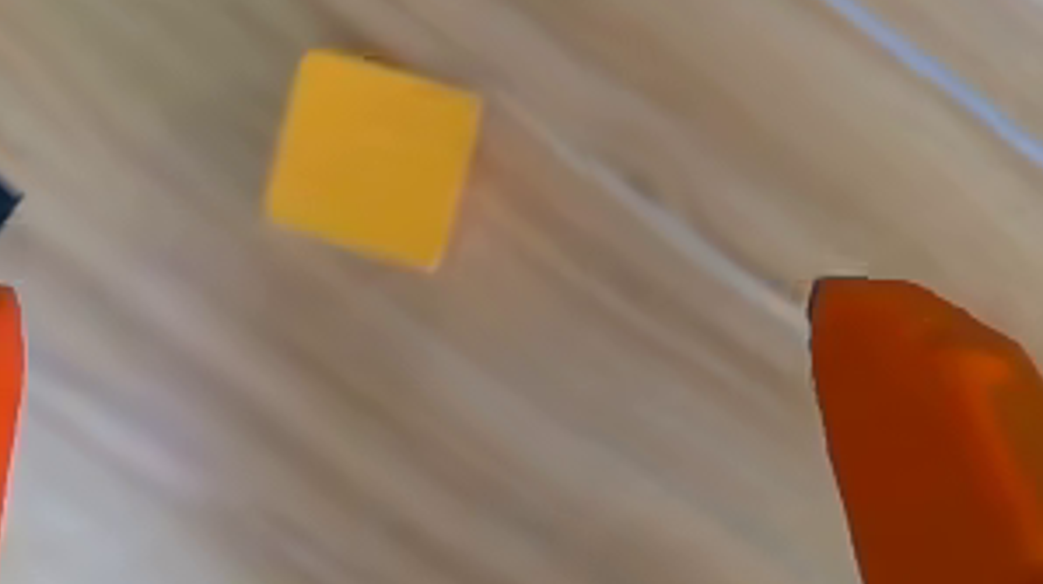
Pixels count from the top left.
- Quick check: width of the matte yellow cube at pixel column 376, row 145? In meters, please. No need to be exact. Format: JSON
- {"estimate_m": 0.04}
